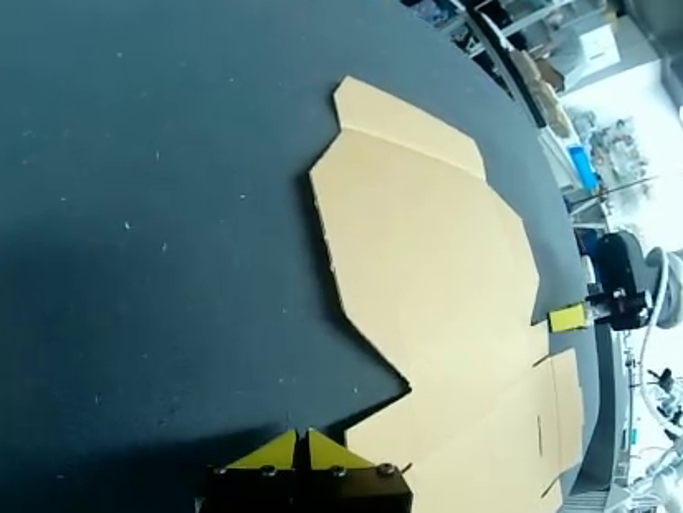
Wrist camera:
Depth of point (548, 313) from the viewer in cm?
about 34.1 cm
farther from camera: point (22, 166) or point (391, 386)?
point (391, 386)
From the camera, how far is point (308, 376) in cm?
about 12.4 cm
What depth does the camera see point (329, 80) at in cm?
about 19.8 cm
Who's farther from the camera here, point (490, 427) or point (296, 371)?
point (490, 427)
